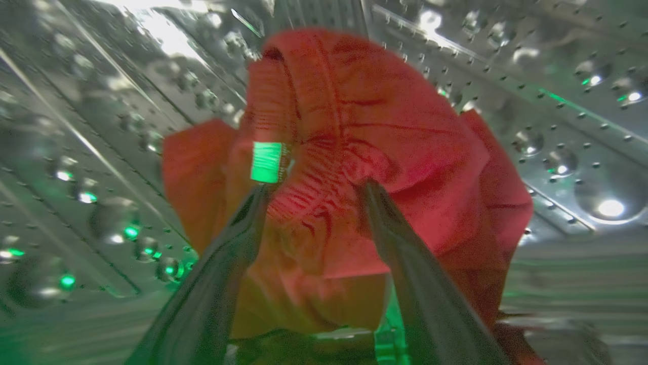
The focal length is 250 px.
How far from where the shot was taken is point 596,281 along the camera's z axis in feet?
1.251

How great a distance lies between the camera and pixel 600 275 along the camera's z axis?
383 millimetres

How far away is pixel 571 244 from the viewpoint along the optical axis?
1.273ft

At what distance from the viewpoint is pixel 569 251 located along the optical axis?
1.269 feet

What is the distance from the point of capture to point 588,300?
0.377 m

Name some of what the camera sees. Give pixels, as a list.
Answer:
- steel drum (557,101)

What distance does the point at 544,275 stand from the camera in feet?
1.255

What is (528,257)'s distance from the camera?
386mm
